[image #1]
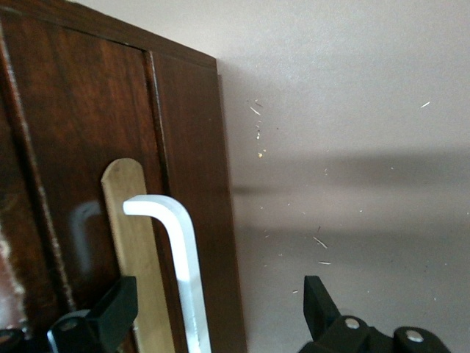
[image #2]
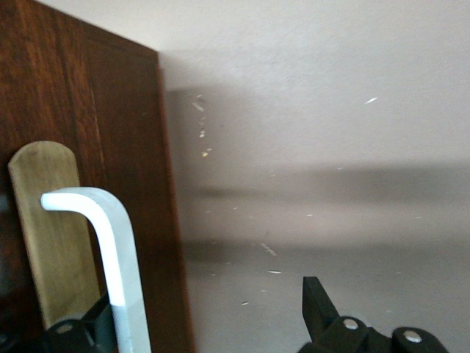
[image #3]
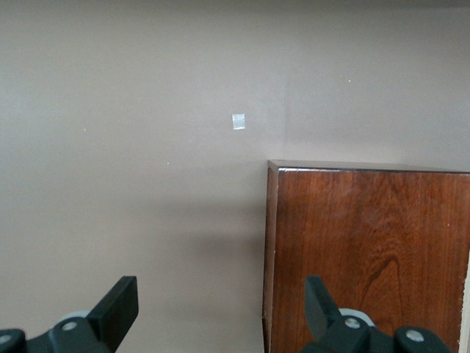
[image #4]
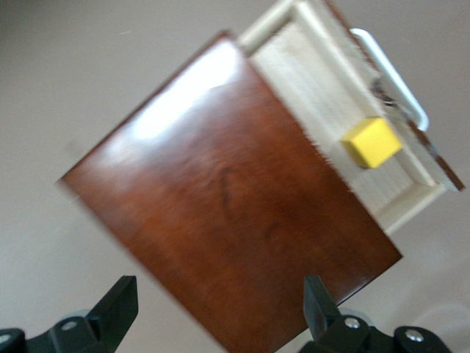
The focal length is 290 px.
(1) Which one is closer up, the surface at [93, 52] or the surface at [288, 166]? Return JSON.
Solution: {"result": "surface at [288, 166]"}
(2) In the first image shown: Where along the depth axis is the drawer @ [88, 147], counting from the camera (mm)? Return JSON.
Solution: {"result_mm": 128}
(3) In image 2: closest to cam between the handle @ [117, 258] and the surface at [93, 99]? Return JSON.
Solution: {"result": "handle @ [117, 258]"}
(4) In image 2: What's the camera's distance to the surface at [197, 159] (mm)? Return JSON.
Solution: {"result_mm": 264}
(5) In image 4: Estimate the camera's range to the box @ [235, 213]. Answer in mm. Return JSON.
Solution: {"result_mm": 337}
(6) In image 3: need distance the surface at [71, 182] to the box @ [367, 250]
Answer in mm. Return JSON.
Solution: {"result_mm": 569}
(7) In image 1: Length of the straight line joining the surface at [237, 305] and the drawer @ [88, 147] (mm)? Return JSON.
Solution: {"result_mm": 249}
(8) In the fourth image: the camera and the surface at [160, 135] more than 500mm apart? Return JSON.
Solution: {"result": false}
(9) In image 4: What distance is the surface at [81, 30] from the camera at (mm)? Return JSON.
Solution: {"result_mm": 492}
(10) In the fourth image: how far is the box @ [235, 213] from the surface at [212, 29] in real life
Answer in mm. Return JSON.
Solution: {"result_mm": 346}
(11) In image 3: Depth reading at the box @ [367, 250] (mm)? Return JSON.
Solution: {"result_mm": 372}
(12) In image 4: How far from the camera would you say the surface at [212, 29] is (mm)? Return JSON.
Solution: {"result_mm": 496}
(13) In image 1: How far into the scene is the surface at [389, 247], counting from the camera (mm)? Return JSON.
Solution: {"result_mm": 261}
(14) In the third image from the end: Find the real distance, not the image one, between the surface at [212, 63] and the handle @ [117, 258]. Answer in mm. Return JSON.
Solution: {"result_mm": 181}
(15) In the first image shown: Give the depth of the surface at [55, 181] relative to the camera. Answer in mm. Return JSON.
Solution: {"result_mm": 112}
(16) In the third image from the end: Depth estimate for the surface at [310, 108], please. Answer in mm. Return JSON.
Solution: {"result_mm": 226}
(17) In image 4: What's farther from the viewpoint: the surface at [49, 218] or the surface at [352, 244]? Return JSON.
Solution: {"result": "surface at [49, 218]"}
